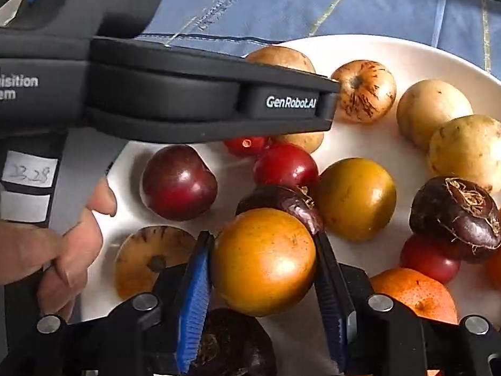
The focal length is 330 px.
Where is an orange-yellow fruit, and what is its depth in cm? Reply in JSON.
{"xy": [264, 260], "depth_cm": 9.6}
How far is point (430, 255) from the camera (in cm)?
11.0
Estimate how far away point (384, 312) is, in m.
0.071
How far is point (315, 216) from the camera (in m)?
0.128
